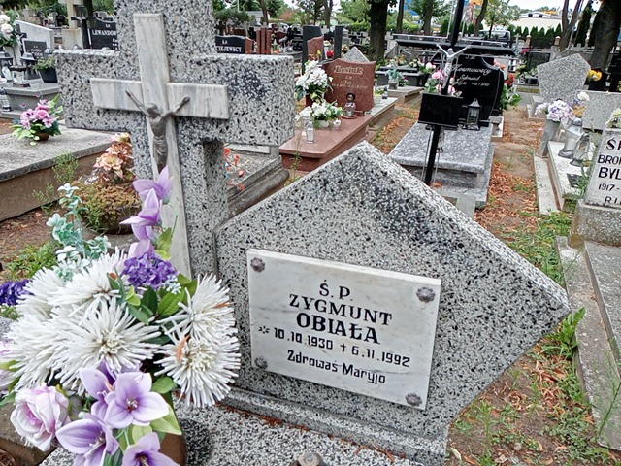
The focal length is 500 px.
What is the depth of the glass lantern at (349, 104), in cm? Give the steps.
Endpoints: (349, 92), (349, 118)
Physical span ~ 31.7 cm
Span in pixels = 118 - 92 = 26 px
Distance = focal length * physical span / span in pixels = 500 * 31.7 / 26 = 609.6 cm
